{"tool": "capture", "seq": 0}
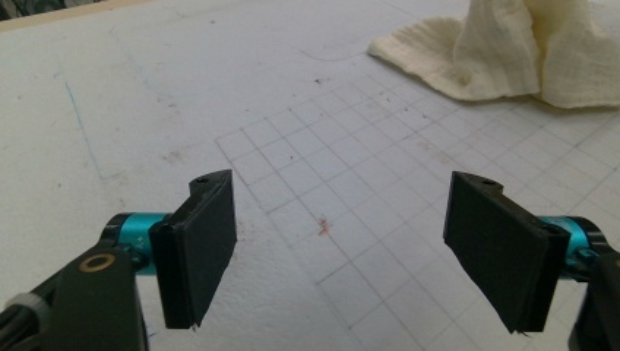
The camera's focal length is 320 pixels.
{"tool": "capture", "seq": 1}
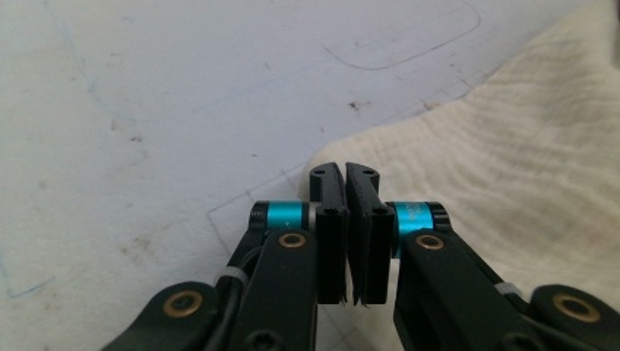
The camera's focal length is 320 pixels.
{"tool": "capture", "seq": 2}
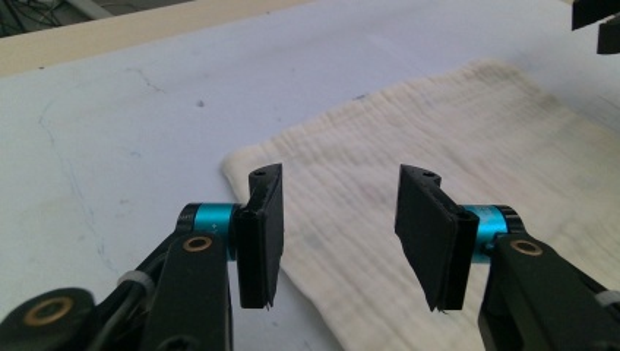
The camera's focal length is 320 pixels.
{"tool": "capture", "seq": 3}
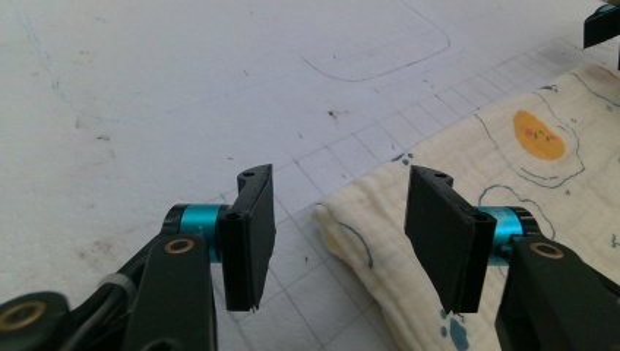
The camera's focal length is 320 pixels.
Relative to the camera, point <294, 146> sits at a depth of 16.2 cm.
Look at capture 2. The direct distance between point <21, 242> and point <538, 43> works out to 48.6 cm.
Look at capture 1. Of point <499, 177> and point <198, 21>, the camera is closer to point <499, 177>.
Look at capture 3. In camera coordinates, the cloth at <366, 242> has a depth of 12.0 cm.
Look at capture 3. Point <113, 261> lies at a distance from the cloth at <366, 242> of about 9.2 cm.
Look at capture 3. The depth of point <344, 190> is 13.3 cm.
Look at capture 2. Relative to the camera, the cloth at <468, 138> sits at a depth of 24.4 cm.
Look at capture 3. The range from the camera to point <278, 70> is 19.7 cm.
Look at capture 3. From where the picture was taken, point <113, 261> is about 11.3 cm away.
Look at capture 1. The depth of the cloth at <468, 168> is 15.9 cm.
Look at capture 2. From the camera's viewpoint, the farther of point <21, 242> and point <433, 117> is point <433, 117>.
